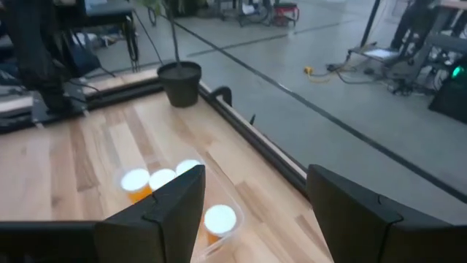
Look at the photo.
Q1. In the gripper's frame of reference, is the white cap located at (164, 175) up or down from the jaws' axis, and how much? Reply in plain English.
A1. The up/down move of the end effector in its own frame that lines it up with the white cap located at (164, 175) is 14.7 cm down.

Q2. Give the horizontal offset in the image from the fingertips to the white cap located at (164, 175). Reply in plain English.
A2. In the left-right direction, the white cap located at (164, 175) is displaced from the claw by 12.6 cm left.

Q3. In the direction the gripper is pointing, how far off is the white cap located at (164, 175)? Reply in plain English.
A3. Ignoring sideways offset, the white cap located at (164, 175) is ahead of the fingertips along the approach axis by 24.4 cm.

